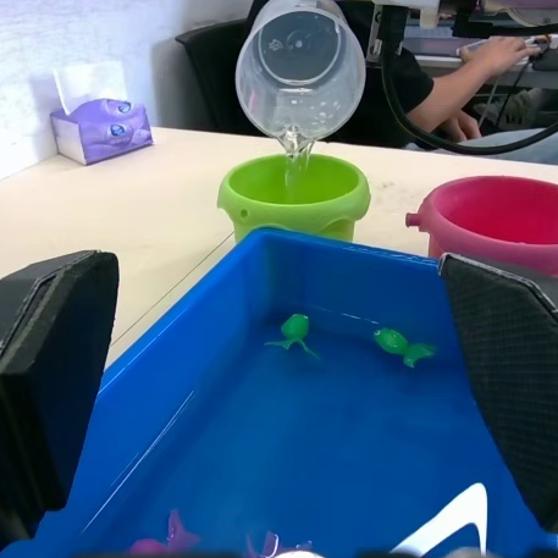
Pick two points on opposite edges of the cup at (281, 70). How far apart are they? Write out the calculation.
Real span ≈ 9.8 cm
Edges: (236, 70), (364, 70)
Apparent span = 364 - 236 = 128 px
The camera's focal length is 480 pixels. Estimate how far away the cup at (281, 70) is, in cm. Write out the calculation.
Distance from the camera = focal length * real span / apparent span = 480 * 9.8 / 128 = 36.8 cm
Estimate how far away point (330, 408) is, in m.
0.289
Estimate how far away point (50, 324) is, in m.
0.065
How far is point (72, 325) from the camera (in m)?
0.071
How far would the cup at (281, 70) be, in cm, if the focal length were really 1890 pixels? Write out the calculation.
Distance from the camera = focal length * real span / apparent span = 1890 * 9.8 / 128 = 144.7 cm
